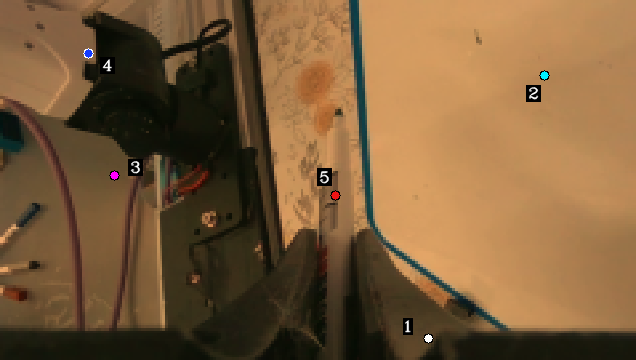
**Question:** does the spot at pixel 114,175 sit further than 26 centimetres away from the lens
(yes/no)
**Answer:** Yes.

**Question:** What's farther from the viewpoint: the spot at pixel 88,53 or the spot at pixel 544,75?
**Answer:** spot at pixel 88,53

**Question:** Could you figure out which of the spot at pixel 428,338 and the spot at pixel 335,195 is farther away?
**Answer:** spot at pixel 335,195

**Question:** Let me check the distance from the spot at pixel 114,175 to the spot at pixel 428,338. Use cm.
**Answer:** 56.7

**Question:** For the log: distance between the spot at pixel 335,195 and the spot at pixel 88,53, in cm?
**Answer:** 28.6

